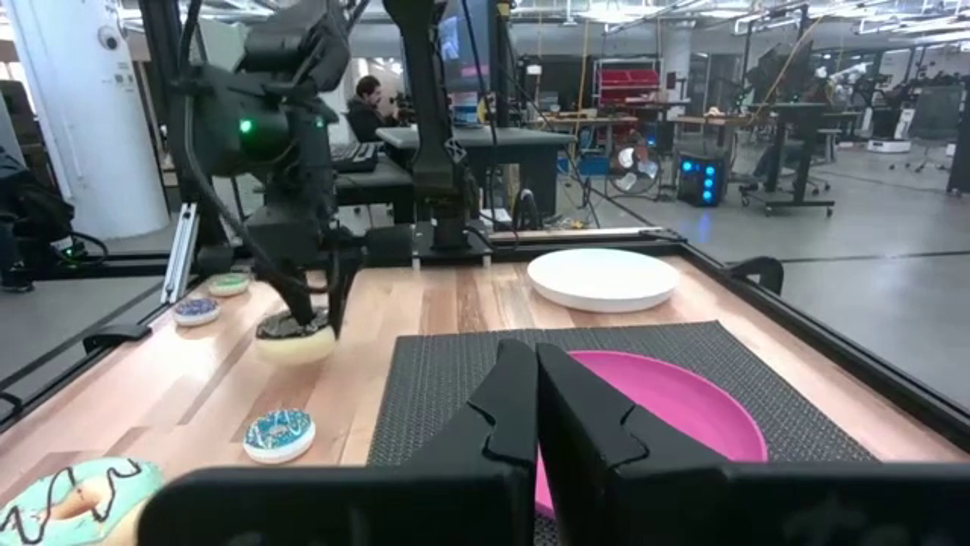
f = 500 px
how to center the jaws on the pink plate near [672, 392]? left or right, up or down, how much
13.8 centimetres to the right and 17.1 centimetres down should do it.

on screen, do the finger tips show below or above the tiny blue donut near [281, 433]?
The finger tips appear above the tiny blue donut near [281, 433] in the photo.

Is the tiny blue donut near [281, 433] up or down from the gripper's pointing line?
In the gripper's own frame, the vertical direction toward the tiny blue donut near [281, 433] is down.

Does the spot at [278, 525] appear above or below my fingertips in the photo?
In the photo, the spot at [278, 525] is below the fingertips.

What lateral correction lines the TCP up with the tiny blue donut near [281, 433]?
From here, 16.0 centimetres to the left.

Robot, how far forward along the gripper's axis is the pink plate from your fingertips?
24.5 centimetres ahead.

